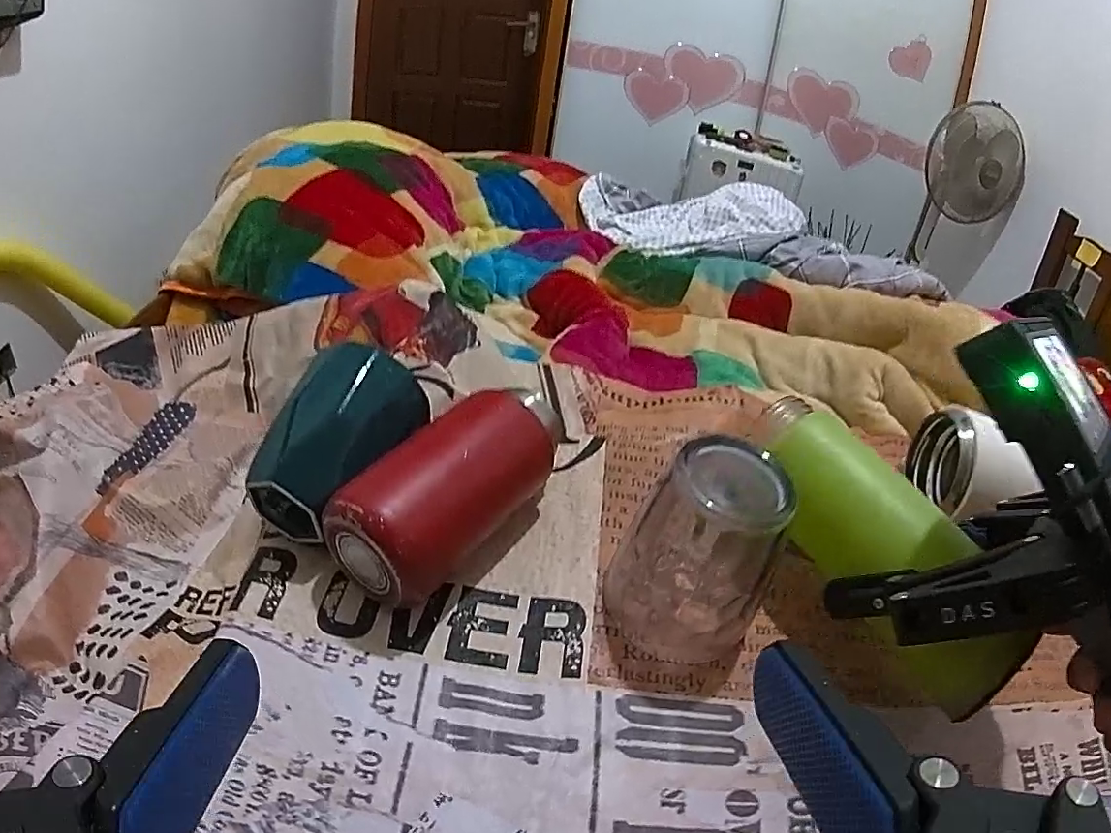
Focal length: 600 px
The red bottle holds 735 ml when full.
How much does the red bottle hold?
735 ml
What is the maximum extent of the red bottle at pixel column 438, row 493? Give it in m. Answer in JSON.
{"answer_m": 0.130}
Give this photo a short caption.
Colourful drinkware on a newspaper-print cloth
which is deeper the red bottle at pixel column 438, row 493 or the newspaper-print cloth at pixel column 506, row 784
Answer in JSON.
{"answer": "red bottle"}
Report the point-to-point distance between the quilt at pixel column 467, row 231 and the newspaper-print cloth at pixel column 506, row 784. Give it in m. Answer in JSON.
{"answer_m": 0.795}
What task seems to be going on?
Handling bottles and cups on a bed
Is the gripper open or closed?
The gripper with the blue pads is open.
